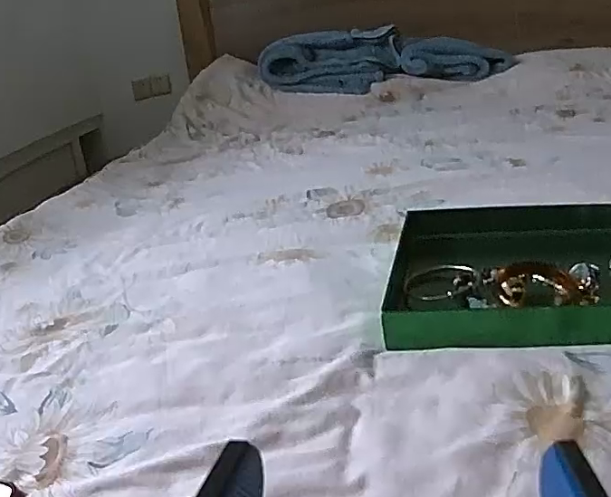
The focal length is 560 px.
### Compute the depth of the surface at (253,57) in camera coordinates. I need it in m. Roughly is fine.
Its depth is about 1.96 meters.

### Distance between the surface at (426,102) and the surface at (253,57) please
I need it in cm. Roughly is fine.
I'd say 77 centimeters.

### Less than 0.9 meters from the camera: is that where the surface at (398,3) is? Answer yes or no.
No

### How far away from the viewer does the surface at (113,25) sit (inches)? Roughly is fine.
Close to 81 inches.

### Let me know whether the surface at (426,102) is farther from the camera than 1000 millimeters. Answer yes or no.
Yes

